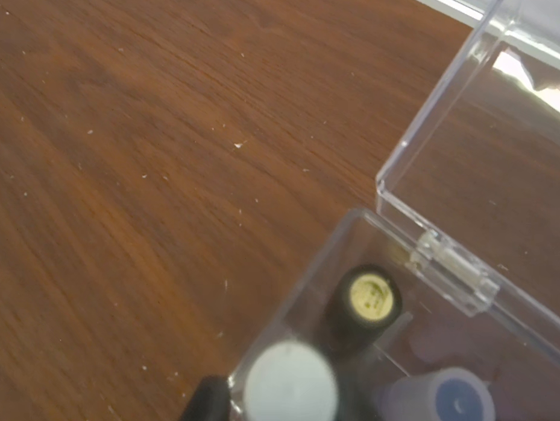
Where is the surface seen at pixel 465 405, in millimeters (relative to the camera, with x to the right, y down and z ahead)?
(55, 53, 130)

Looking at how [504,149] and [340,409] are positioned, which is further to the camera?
[504,149]

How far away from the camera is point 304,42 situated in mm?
294

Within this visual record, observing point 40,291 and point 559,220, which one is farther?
point 559,220

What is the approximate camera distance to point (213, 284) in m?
0.216

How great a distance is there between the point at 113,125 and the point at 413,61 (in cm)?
21.3

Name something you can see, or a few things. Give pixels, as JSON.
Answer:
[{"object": "white lipstick", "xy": [289, 398]}]

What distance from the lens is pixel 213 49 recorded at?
28.7cm

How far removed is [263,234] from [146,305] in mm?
71

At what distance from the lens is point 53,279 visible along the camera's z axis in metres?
0.213

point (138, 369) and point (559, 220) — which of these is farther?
point (559, 220)

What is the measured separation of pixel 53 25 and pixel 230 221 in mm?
210

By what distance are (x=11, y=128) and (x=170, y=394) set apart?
0.618 feet

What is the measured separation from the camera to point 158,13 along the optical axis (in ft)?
0.987

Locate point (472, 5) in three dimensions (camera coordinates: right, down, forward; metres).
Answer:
(0.146, -0.146, 0.303)

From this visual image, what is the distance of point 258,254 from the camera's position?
0.736ft

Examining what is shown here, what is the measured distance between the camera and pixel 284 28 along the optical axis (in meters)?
0.299

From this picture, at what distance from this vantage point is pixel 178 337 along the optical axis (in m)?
0.205
